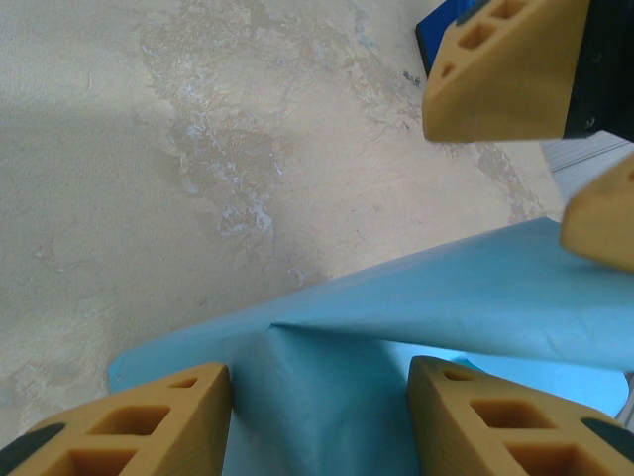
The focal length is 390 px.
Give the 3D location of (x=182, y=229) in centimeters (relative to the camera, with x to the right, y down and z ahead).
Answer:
(-7.6, -0.3, 22.5)

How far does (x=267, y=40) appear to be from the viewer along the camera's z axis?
31.3 cm

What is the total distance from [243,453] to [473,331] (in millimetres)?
59

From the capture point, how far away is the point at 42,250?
7.12 inches

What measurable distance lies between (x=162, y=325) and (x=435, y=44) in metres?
0.43

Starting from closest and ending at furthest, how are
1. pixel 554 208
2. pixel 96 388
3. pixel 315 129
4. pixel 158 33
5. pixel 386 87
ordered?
pixel 96 388
pixel 158 33
pixel 315 129
pixel 386 87
pixel 554 208

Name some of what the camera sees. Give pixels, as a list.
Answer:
- paper [475,298]

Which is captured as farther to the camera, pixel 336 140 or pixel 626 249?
pixel 336 140

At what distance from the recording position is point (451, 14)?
0.43 metres

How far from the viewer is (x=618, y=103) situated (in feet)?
0.45

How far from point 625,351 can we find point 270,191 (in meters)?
0.23

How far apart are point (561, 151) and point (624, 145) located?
0.09 metres

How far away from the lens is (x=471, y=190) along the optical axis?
1.458ft

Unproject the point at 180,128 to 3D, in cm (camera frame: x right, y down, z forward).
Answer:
(-8.4, -6.8, 24.3)

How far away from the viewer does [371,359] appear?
86 millimetres

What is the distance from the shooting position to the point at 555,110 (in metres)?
0.13

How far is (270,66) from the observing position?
306mm

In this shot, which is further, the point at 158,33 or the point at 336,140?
the point at 336,140
